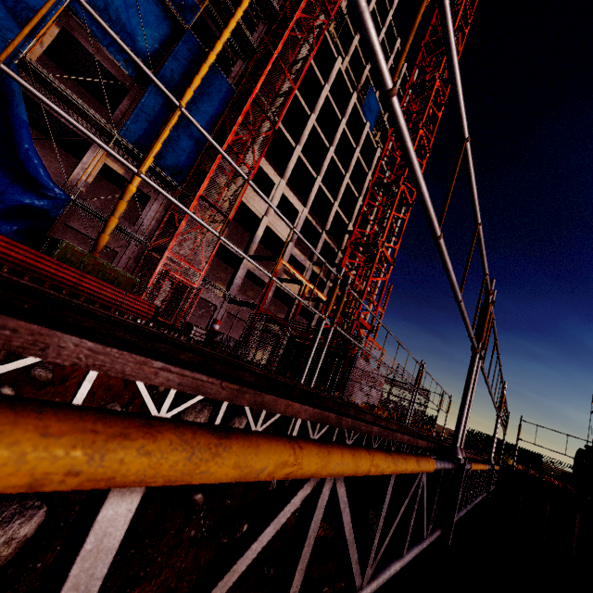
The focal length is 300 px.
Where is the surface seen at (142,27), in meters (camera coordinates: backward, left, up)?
(-15.34, 7.98, 13.92)

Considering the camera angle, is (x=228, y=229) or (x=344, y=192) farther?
(x=344, y=192)

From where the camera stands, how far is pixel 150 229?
1858 cm

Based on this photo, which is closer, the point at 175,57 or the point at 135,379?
the point at 135,379

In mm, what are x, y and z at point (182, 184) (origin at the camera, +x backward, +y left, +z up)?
(-18000, 6891, 6778)

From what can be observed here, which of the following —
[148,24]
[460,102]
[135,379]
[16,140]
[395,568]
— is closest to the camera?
[135,379]

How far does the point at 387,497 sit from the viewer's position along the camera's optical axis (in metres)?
1.07

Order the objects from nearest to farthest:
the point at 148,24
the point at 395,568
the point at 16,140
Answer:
the point at 395,568 < the point at 16,140 < the point at 148,24

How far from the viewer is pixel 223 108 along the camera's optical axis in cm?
1942

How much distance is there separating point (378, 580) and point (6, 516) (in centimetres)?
795

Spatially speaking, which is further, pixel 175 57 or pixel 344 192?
pixel 344 192

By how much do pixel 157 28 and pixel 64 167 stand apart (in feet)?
31.8

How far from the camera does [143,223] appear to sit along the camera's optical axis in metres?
16.6

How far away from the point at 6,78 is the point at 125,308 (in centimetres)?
1056

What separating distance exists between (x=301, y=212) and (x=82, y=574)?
30.4 m

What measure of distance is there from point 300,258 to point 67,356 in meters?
30.2

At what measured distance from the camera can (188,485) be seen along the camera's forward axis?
823 centimetres

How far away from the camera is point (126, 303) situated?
10.9m

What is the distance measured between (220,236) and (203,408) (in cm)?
1016

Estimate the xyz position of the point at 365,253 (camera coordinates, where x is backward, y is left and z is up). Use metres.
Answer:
(-20.98, -4.89, 3.05)

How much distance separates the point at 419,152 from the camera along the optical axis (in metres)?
23.6

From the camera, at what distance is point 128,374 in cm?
42

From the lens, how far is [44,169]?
1283 cm
